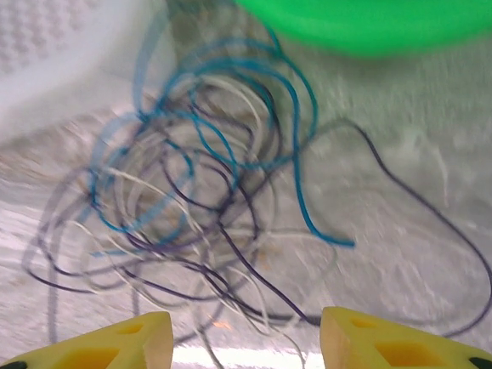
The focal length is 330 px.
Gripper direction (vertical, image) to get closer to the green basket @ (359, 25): up.
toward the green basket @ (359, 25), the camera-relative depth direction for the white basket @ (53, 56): closer
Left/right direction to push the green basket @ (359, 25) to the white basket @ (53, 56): left.
